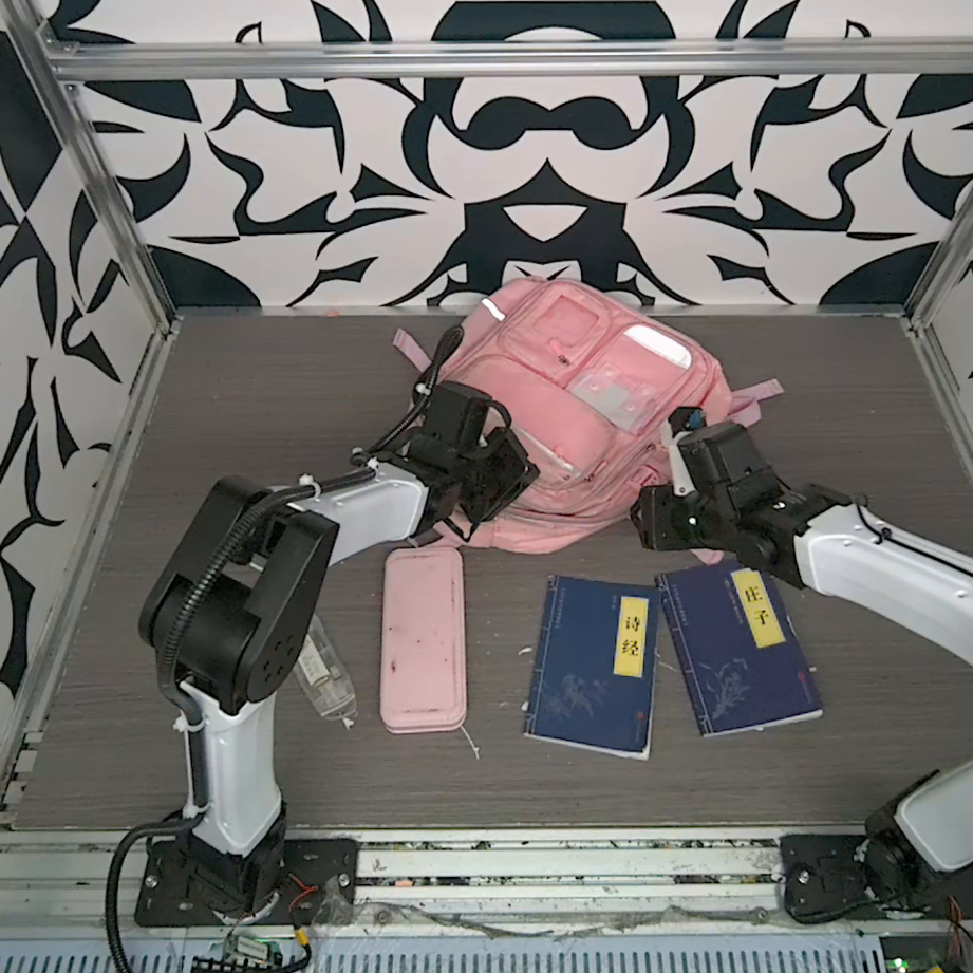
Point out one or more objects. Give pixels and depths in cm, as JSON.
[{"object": "white slotted cable duct", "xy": [79, 969], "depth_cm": 71.2}]
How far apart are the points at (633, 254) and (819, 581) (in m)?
0.704
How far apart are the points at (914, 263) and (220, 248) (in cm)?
105.4
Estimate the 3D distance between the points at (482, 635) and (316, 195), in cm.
64.1
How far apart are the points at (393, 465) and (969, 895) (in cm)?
66.8
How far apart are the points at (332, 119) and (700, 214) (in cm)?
53.9
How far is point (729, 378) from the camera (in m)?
1.093
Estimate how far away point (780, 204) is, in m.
1.161
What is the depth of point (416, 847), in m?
0.787
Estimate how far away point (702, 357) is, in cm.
111.3
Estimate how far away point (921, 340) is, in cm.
128.0
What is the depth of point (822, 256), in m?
1.217
